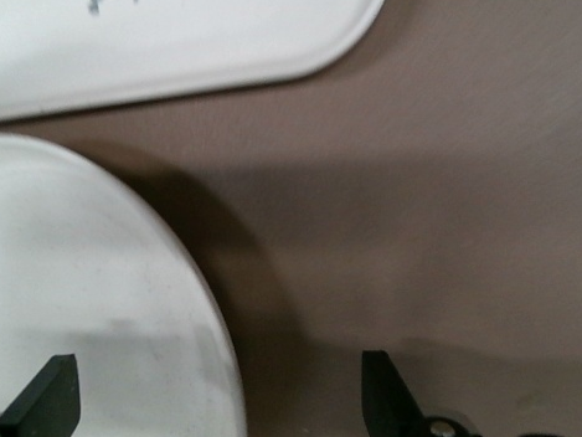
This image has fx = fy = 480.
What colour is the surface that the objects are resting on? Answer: The surface is brown.
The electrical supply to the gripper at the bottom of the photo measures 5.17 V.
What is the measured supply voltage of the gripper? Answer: 5.17 V
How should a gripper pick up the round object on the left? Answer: It should grip the rim gently but firmly and keep the object level while lifting.
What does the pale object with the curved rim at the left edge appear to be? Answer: It appears to be a round plate.
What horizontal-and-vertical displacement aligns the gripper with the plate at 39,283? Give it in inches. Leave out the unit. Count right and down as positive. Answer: [-3.3, -0.4]
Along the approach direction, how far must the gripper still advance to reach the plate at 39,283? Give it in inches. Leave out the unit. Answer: 2.0
